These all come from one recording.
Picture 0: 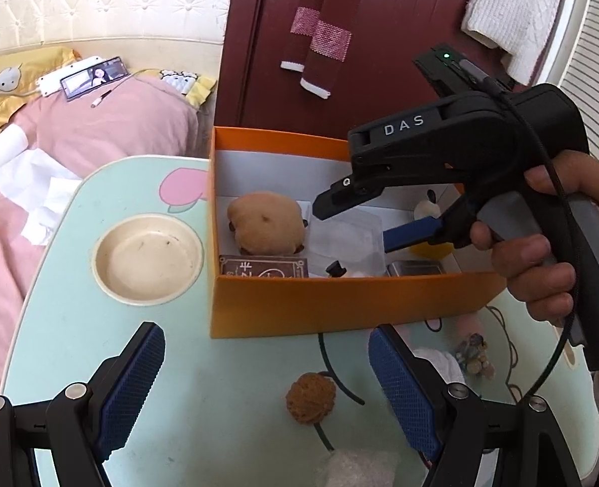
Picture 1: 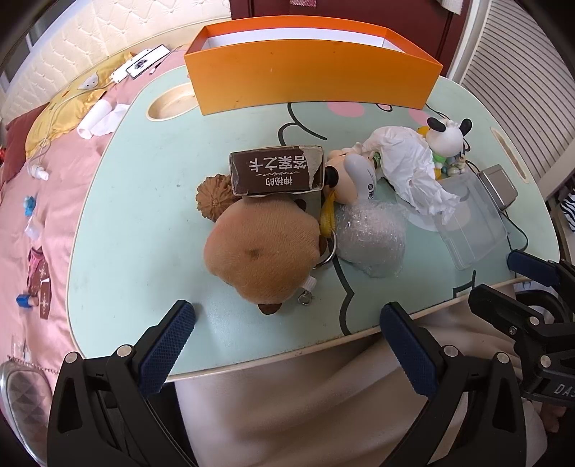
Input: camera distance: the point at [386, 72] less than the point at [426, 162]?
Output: no
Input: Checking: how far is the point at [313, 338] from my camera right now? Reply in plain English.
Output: About 0.106 meters.
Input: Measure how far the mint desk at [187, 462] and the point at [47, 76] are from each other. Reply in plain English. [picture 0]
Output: It comes to 0.773 meters.
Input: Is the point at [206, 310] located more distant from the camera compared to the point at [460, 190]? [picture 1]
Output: no
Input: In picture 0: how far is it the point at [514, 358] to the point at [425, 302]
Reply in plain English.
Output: About 0.145 meters.
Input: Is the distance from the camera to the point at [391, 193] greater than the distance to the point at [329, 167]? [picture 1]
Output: yes
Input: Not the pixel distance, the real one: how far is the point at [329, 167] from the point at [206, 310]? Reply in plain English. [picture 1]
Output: They're about 0.101 meters apart.
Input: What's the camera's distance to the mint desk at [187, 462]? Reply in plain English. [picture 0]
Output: Somewhere near 0.121 meters.
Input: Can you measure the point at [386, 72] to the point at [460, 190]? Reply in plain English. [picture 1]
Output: Estimated: 0.124 meters.
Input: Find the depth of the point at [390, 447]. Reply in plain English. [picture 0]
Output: Around 0.154 meters.
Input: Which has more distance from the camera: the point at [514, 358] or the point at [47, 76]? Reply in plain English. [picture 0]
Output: The point at [47, 76] is the more distant one.
